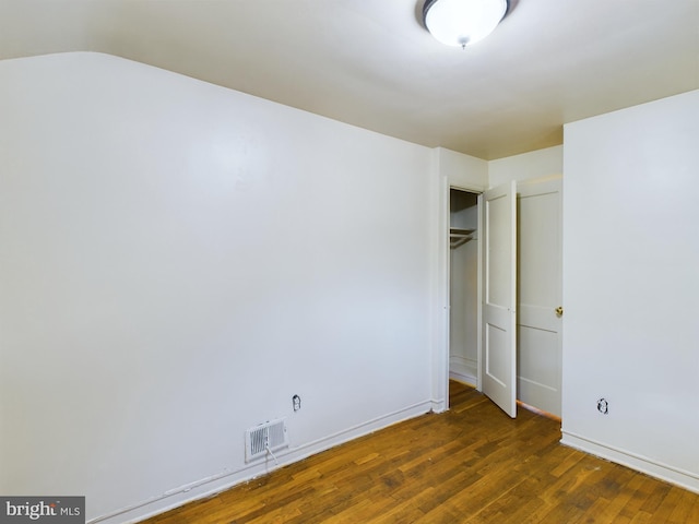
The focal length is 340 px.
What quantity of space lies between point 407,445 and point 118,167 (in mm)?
2662

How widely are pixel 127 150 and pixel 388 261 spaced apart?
1.97 m

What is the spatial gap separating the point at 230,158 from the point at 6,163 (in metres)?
1.02

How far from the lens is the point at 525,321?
10.8 ft

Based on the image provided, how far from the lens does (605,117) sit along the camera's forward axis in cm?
242

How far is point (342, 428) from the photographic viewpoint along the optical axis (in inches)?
102

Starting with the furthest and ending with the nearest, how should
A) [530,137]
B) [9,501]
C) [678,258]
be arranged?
[530,137] → [678,258] → [9,501]

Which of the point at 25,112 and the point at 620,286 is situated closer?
the point at 25,112

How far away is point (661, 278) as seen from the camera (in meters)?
2.20

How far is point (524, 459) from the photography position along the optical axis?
7.86 feet

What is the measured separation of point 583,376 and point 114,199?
3.33 meters

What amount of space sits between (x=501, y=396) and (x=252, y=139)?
3.09m

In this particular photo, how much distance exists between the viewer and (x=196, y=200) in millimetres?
1987

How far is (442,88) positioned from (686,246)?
1824 millimetres

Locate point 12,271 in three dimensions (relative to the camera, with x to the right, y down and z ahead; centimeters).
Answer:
(-154, 4, 154)

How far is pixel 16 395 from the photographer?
1545 mm

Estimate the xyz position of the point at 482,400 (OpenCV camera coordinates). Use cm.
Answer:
(137, 142, 346)

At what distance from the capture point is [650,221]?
2250 millimetres

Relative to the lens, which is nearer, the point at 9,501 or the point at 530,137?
the point at 9,501

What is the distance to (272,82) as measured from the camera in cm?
200

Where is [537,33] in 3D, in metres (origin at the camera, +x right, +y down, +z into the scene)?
(0.86, -1.04, 1.53)

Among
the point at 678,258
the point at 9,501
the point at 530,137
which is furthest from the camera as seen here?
the point at 530,137

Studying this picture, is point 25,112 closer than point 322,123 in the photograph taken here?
Yes
